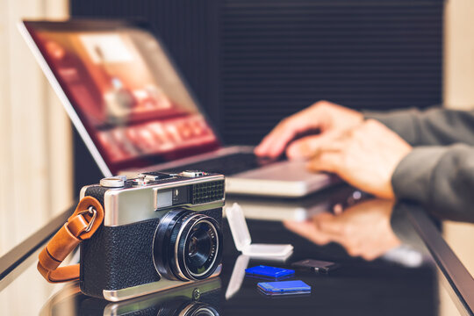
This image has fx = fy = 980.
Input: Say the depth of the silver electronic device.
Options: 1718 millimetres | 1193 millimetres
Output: 1193 millimetres
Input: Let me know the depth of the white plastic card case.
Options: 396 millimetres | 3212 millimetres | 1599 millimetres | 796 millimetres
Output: 796 millimetres
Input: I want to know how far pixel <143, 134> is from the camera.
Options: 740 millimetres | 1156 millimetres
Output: 1156 millimetres
